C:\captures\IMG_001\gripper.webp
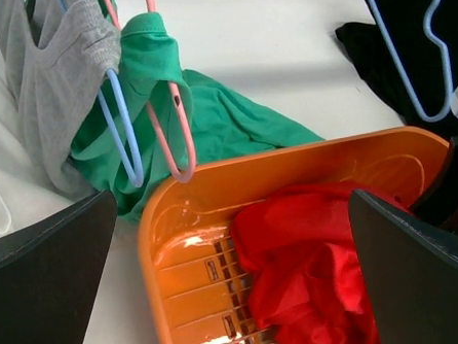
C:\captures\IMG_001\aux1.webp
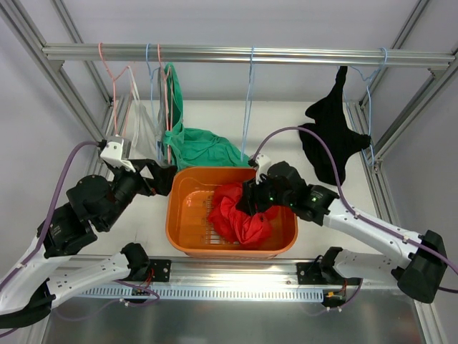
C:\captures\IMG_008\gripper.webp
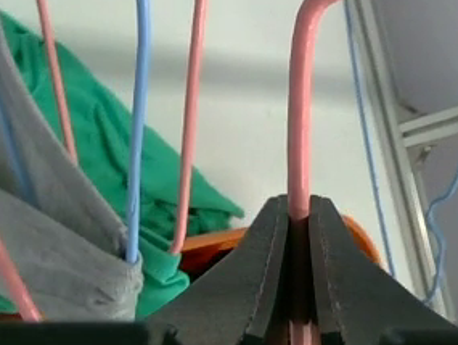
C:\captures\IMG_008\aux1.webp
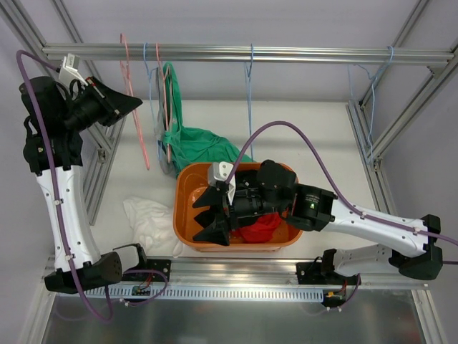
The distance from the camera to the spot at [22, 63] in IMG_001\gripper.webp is 36.6 centimeters.
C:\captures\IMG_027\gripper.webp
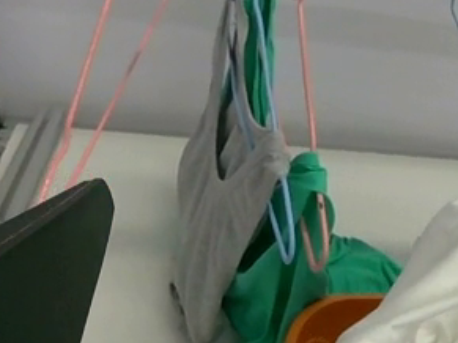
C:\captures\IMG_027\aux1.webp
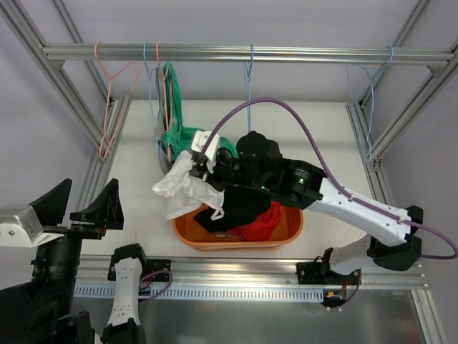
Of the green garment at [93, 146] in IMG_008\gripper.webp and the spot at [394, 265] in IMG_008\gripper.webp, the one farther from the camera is the spot at [394, 265] in IMG_008\gripper.webp.
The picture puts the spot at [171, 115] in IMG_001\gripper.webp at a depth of 22.1 centimeters.
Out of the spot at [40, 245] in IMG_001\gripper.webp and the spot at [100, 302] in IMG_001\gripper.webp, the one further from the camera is the spot at [100, 302] in IMG_001\gripper.webp.
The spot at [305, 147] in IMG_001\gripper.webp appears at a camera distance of 41.0 centimeters.
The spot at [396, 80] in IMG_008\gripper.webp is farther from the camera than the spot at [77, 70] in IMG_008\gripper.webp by 46.8 centimeters.
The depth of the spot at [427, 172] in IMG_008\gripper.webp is 104.4 centimeters.
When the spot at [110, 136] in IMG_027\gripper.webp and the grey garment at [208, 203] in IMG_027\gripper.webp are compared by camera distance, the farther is the spot at [110, 136] in IMG_027\gripper.webp.
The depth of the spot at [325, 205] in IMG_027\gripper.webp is 44.8 centimeters.
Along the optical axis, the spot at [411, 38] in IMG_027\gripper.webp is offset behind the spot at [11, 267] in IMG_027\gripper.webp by 80.9 centimeters.
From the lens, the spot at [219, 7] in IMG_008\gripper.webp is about 80.6 centimeters away.
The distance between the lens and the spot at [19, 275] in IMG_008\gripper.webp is 27.1 centimeters.
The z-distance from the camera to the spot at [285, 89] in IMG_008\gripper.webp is 85.9 centimeters.
